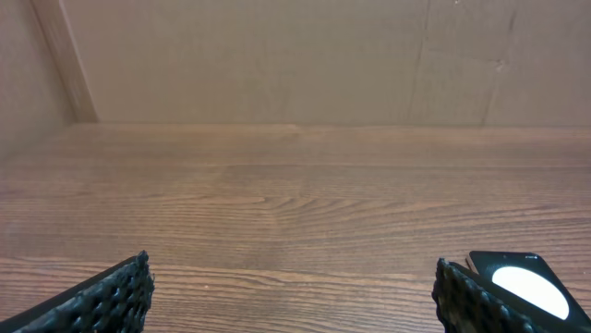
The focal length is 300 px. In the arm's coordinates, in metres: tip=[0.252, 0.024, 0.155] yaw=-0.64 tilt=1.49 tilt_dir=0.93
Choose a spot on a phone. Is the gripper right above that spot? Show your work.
Phone: pixel (518, 271)
Where the gripper would land: below the image
Gap right in the image ~ 0.215 m
Gap up in the image ~ 0.133 m
Image right, in the arm's axes = (cos(yaw), sin(yaw)) = (cos(-0.64), sin(-0.64)) = (0.802, -0.597)
Image up, in the arm's axes = (-sin(yaw), cos(yaw)) = (0.597, 0.802)
Move = gap right * image right + gap up * image up = 0.215 * (0.802, -0.597) + 0.133 * (0.597, 0.802) = (0.252, -0.022) m
Goal = tip + move = (0.252, 0.024) + (0.252, -0.022) = (0.504, 0.002) m
Distance to move = sqrt(0.252**2 + (-0.022)**2) = 0.253 m
Lined up (within 0.02 m)? 0.253 >= 0.02, so no
